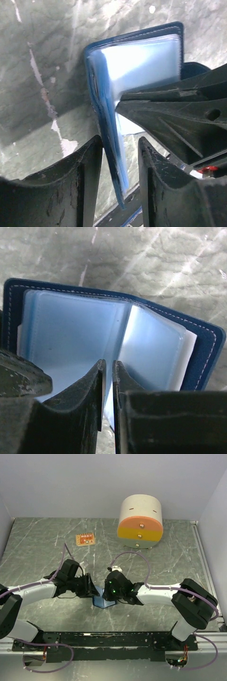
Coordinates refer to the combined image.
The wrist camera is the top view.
Operator: How far sideways must you move the gripper to be aligned with the holder at x=141, y=61 (millimetres)? Just the number. Positive means right.
Robot: +16
Operator: fingertips to the holder at x=141, y=61, forward component along the gripper's axis only (millimetres)? Just the number.
Robot: 58
